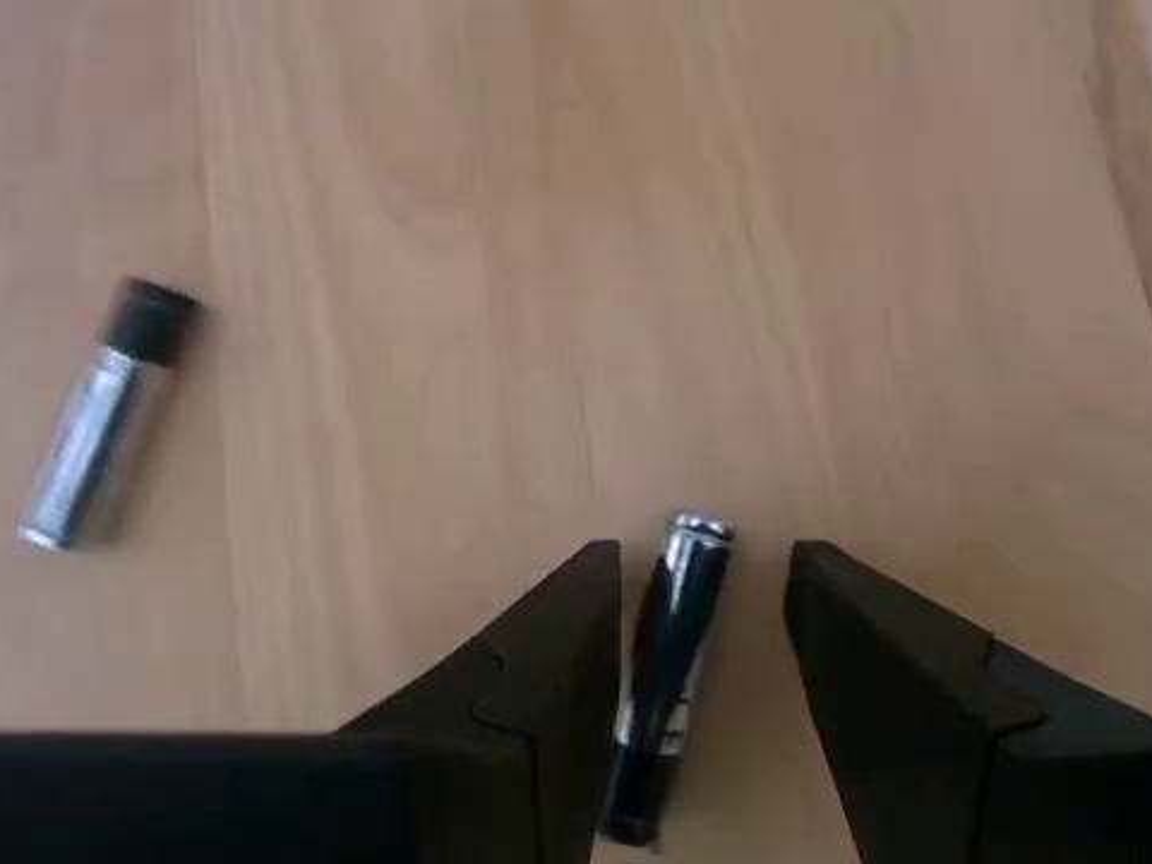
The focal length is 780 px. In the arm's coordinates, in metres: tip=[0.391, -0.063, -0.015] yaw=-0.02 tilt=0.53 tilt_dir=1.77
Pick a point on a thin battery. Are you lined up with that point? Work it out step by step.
Thin battery: at (666, 649)
Where the gripper would land: (723, 575)
Offset right in the picture ≈ -0.007 m
Offset up in the picture ≈ -0.008 m
Picture right, in the arm's axes = (cos(yaw), sin(yaw)) = (cos(-0.02), sin(-0.02)) = (1.000, -0.020)
Picture up, in the arm's axes = (-sin(yaw), cos(yaw)) = (0.020, 1.000)
Move = offset right · picture right + offset up · picture up = -0.007 · (1.000, -0.020) + (-0.008) · (0.020, 1.000) = (-0.007, -0.008) m
Target = tip + move = (0.391, -0.063) + (-0.007, -0.008) = (0.384, -0.071) m
Length of the move = √((-0.007)² + (-0.008)²) = 0.011 m
Lined up (within 0.02 m)? 0.011 < 0.02, so yes
